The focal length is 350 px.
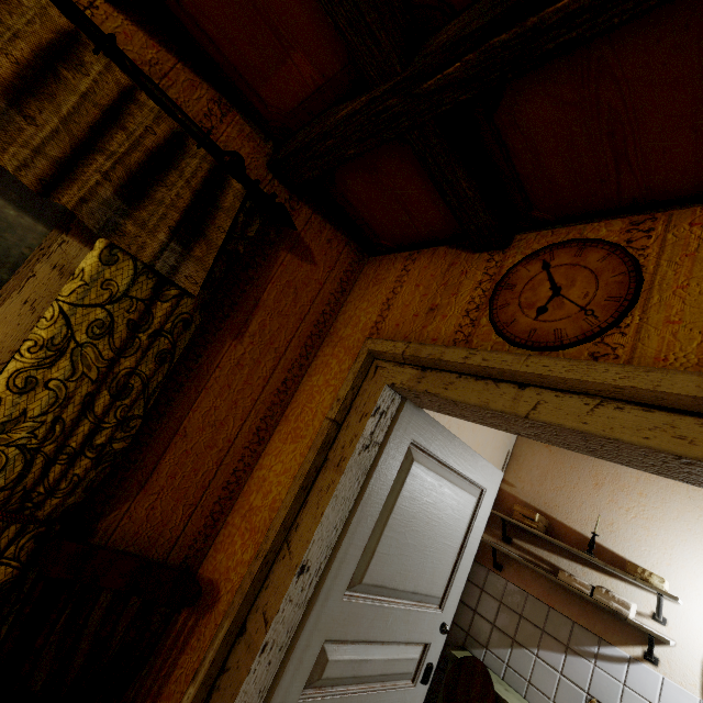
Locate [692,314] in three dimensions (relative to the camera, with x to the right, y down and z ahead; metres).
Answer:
(0.88, -0.10, 0.91)

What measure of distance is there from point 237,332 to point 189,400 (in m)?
0.37

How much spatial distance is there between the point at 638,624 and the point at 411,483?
2.03 metres

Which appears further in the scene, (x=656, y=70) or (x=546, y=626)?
(x=546, y=626)

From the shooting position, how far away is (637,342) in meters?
0.96

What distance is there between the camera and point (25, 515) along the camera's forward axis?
1155 millimetres

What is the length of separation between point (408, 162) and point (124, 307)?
1215 mm

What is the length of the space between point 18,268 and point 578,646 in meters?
4.02

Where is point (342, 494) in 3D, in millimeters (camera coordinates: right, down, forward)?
(-37, 568, 1393)

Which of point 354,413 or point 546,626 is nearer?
point 354,413

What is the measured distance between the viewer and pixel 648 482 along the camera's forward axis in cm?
283

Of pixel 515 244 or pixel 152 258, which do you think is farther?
pixel 515 244

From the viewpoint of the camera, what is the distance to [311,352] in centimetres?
195

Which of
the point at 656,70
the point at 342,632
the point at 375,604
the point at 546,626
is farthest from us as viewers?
the point at 546,626

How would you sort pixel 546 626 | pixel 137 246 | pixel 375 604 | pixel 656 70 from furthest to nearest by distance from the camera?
pixel 546 626, pixel 375 604, pixel 137 246, pixel 656 70

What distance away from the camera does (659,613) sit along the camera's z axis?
2369 mm

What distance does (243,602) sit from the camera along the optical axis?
133 centimetres

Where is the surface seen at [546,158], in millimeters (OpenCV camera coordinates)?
(644, -637, 1161)

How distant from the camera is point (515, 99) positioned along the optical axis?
105 cm

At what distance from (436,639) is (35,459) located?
2047 millimetres

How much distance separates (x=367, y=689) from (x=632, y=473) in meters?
2.68

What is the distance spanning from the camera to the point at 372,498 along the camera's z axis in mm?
1460

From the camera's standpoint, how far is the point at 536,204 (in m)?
1.33
